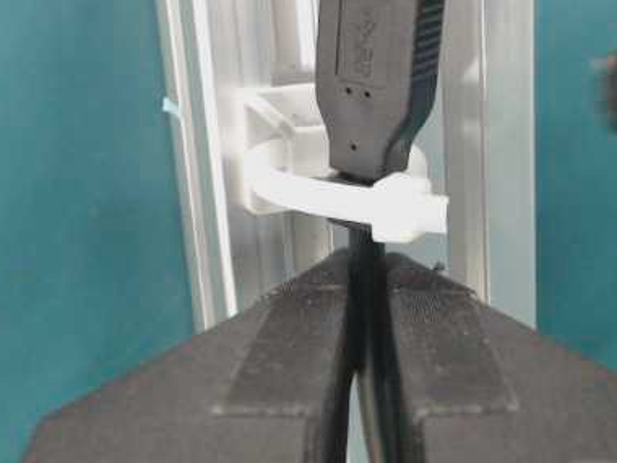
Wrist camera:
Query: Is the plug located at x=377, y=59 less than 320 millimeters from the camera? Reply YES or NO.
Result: YES.
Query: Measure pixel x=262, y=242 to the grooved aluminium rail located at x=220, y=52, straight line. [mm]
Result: Around 33 millimeters.
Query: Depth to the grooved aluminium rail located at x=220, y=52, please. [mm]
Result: Around 168 millimeters.
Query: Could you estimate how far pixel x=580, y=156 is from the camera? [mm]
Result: Around 230 millimeters.
